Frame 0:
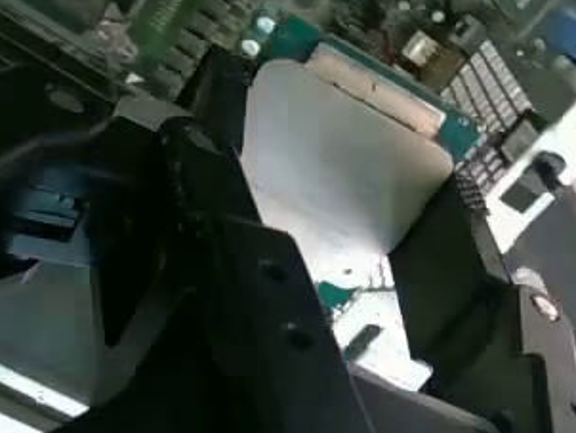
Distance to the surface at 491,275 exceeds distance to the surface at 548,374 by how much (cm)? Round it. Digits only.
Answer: 3
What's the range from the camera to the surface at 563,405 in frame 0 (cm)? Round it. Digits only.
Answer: 9
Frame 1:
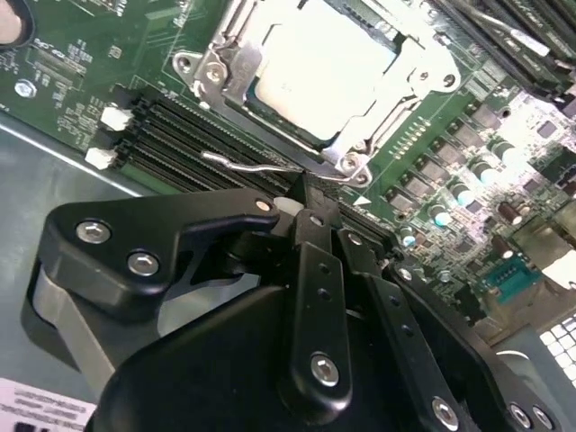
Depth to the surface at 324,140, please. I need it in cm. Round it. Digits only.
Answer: 16
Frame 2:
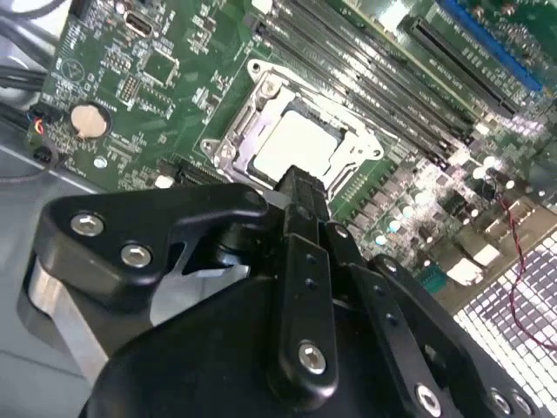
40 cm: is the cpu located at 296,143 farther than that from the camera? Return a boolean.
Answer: false
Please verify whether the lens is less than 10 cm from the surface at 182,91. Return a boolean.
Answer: false
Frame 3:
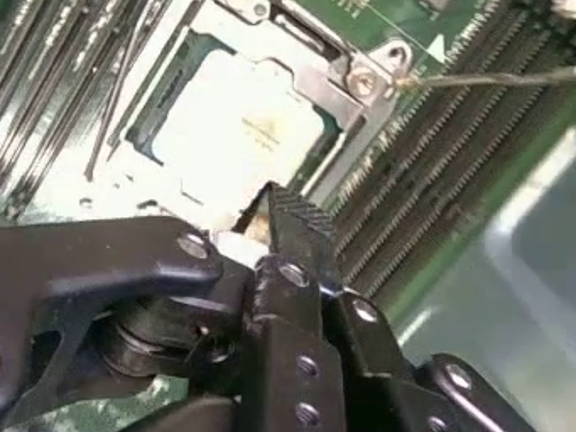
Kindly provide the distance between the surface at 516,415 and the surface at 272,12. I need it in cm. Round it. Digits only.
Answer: 14
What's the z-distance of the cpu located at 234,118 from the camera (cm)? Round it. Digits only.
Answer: 21
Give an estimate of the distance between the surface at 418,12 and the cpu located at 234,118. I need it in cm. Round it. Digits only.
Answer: 7
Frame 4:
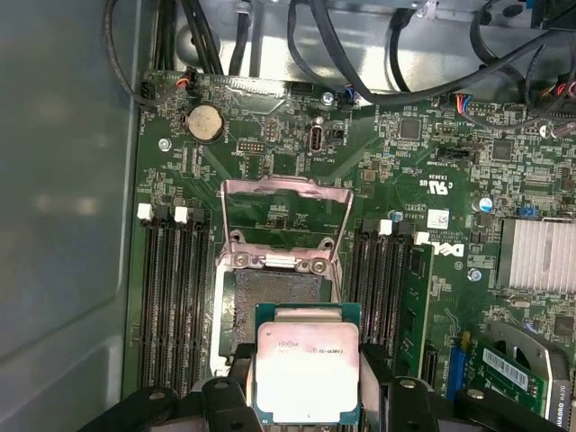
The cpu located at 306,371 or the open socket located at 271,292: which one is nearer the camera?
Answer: cpu
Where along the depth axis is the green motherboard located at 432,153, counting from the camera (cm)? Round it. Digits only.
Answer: 22
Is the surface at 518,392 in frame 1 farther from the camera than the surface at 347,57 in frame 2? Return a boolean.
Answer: false
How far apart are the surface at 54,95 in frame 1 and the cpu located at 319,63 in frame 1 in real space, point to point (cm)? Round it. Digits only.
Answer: 12
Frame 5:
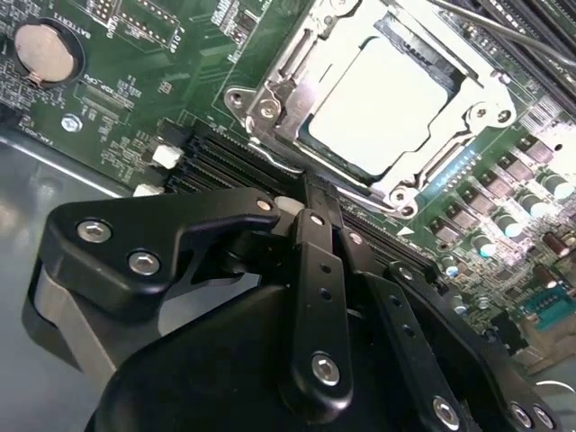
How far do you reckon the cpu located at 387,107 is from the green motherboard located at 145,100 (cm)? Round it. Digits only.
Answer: 10
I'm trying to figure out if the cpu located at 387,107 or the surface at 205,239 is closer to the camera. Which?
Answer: surface at 205,239
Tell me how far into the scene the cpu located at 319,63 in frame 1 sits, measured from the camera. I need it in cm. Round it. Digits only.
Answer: 14
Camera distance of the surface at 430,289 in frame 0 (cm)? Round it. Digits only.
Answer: 14
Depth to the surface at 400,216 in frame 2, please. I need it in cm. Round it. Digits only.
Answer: 25
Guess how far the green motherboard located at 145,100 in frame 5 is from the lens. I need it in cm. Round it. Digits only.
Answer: 15
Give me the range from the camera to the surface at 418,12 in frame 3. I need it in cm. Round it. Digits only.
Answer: 21
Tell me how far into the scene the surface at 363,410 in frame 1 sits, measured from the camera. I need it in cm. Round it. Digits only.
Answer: 7
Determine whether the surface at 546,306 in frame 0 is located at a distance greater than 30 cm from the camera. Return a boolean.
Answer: false
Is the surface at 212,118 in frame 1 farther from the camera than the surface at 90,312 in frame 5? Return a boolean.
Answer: true
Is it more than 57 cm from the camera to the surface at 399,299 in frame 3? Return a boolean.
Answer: false
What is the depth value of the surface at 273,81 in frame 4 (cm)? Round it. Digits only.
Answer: 21
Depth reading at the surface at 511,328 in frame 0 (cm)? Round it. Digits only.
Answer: 11
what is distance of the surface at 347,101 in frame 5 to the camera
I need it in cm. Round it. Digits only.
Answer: 14
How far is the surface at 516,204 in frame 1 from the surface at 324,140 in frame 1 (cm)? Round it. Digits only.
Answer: 11
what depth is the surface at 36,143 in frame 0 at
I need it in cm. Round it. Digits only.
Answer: 10
